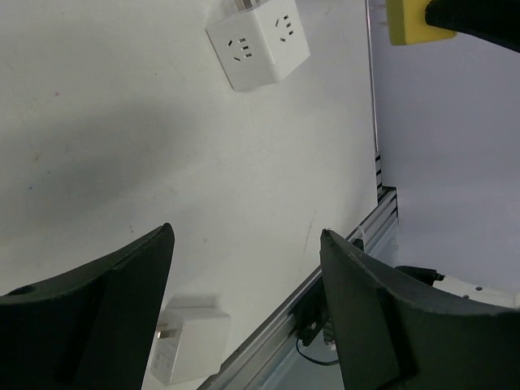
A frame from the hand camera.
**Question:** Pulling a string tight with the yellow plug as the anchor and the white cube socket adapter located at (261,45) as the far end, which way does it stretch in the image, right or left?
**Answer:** left

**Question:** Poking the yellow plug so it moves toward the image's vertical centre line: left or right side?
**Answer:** right

